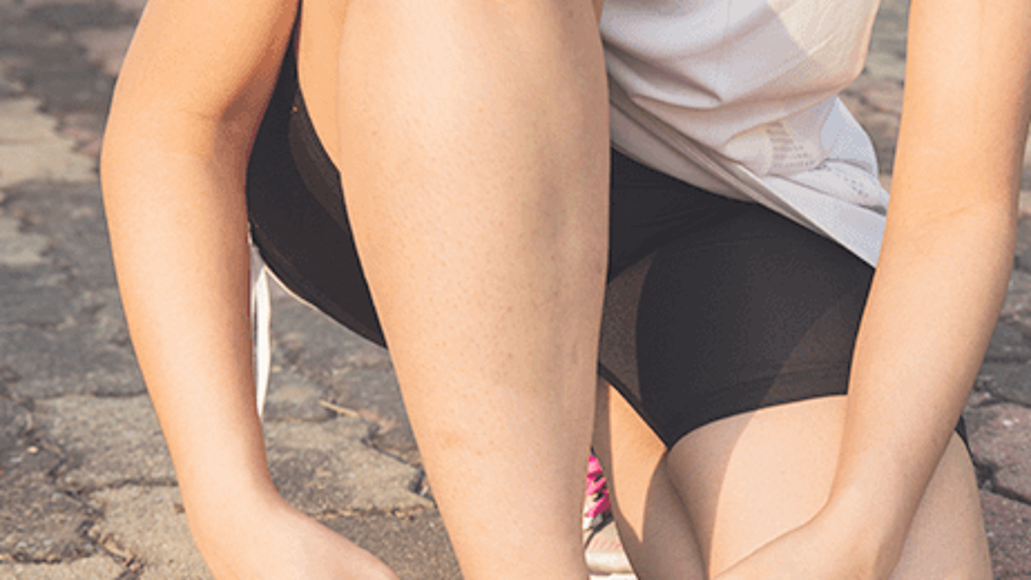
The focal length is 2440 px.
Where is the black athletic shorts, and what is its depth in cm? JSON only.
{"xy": [661, 282], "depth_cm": 119.0}
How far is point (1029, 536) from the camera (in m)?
1.386
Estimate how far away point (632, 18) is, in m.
1.142
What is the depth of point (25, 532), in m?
1.321
